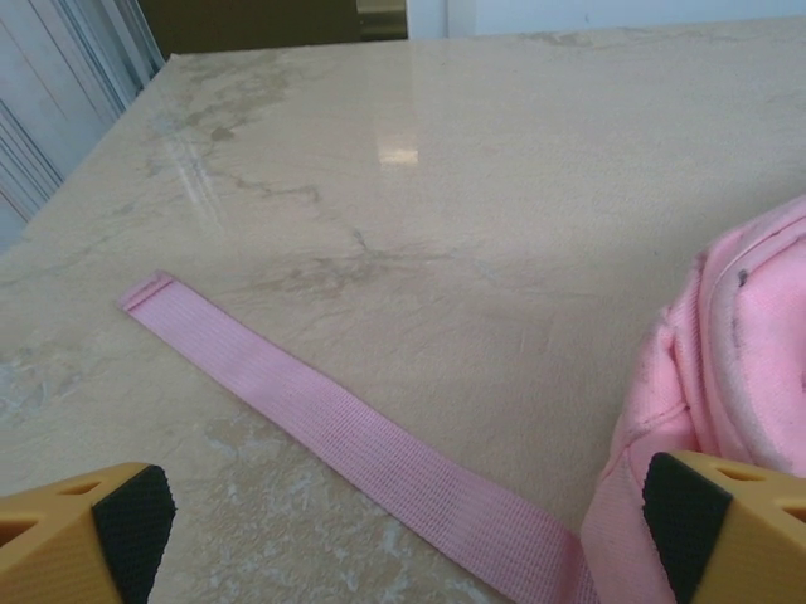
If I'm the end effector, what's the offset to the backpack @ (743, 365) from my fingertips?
right by 0.074 m, up by 0.012 m and forward by 0.020 m
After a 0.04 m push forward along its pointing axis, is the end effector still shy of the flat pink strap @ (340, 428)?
yes
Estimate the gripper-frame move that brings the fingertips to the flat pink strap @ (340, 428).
left by 0.022 m, down by 0.049 m and forward by 0.071 m
